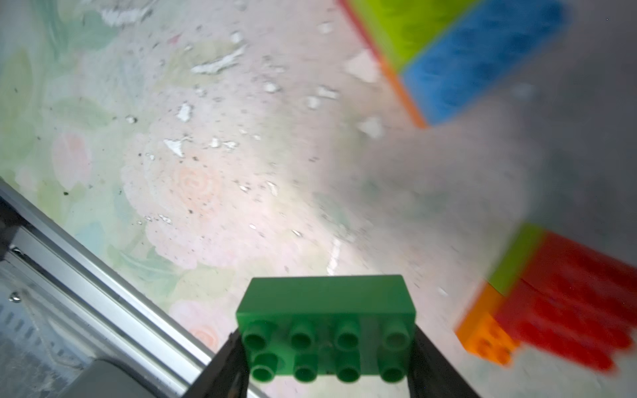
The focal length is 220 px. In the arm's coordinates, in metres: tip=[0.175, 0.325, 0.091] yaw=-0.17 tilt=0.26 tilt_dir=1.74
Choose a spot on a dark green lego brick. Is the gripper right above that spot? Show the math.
Dark green lego brick: at (327, 327)
Where the gripper would land: (323, 333)
Offset right in the picture ≈ 0.002 m
Offset up in the picture ≈ 0.017 m
Picture right, in the arm's axes = (cos(yaw), sin(yaw)) = (cos(-0.17), sin(-0.17)) = (0.986, -0.169)
Picture up, in the arm's axes = (-sin(yaw), cos(yaw)) = (0.169, 0.986)
Move = offset right × picture right + offset up × picture up = 0.002 × (0.986, -0.169) + 0.017 × (0.169, 0.986) = (0.005, 0.016) m
Goal = tip + move = (0.175, 0.325) + (0.005, 0.016) = (0.180, 0.341) m
Length of the move = √(0.005² + 0.016²) = 0.017 m
Lined up (within 0.02 m)? 0.017 < 0.02, so yes
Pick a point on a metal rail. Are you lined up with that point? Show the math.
Metal rail: at (103, 275)
Where the gripper would land: (323, 333)
Offset right in the picture ≈ -0.198 m
Offset up in the picture ≈ -0.028 m (as if seen from straight overhead; perspective puts the point's pixel above the landing spot)
Picture right, in the arm's axes = (cos(yaw), sin(yaw)) = (cos(-0.17), sin(-0.17)) = (0.986, -0.169)
Picture up, in the arm's axes = (-sin(yaw), cos(yaw)) = (0.169, 0.986)
Move = offset right × picture right + offset up × picture up = -0.198 × (0.986, -0.169) + (-0.028) × (0.169, 0.986) = (-0.200, 0.006) m
Goal = tip + move = (0.175, 0.325) + (-0.200, 0.006) = (-0.025, 0.331) m
Length of the move = √((-0.200)² + 0.006²) = 0.200 m
Lined up (within 0.02 m)? 0.200 ≥ 0.02, so no
